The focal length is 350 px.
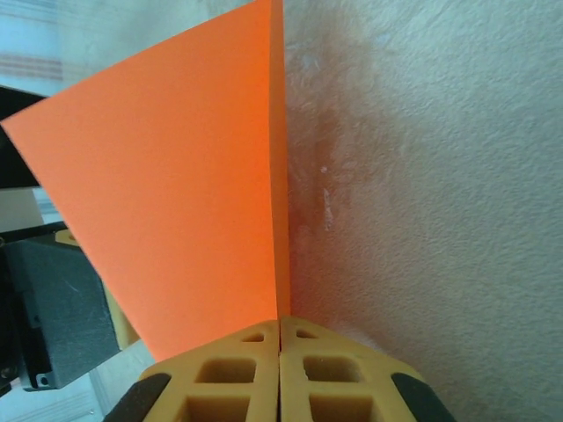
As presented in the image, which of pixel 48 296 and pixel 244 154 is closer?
pixel 244 154

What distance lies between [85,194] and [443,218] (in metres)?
0.10

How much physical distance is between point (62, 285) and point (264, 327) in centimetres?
8.6

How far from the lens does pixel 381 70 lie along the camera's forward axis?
0.08 m

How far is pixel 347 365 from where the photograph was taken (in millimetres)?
71

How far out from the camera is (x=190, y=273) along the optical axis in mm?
112

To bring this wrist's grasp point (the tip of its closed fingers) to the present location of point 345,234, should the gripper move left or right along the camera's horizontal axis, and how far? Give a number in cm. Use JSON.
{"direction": "right", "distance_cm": 1.8}

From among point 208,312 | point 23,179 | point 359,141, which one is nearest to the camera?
point 359,141

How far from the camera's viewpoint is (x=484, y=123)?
0.221 ft

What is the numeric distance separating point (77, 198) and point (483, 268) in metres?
0.11

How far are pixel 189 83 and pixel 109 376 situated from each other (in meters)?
0.50

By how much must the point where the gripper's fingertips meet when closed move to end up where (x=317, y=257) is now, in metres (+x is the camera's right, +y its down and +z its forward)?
(0.011, -0.019, 0.016)

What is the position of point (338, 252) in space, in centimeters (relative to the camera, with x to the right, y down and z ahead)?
(1.7, 1.3, 10.2)

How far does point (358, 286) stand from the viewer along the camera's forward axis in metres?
0.10

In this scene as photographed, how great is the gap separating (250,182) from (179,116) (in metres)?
0.03

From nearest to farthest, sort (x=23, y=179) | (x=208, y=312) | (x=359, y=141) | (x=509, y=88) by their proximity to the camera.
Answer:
(x=509, y=88)
(x=359, y=141)
(x=208, y=312)
(x=23, y=179)

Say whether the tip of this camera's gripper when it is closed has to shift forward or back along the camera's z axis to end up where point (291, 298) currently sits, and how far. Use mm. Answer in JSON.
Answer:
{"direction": "forward", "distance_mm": 29}

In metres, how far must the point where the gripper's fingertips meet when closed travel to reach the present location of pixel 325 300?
0.02

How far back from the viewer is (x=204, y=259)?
0.11 metres

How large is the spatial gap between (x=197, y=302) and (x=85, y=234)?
4.4 centimetres

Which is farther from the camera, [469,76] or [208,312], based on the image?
[208,312]

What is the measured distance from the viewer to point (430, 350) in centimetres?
8.2

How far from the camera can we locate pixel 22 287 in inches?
5.13

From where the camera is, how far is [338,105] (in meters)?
0.10

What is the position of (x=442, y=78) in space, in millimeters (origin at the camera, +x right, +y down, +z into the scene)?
(34, -28, 73)

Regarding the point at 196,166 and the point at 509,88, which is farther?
the point at 196,166

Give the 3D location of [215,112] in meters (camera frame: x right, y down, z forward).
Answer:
(-0.018, -0.028, 0.099)
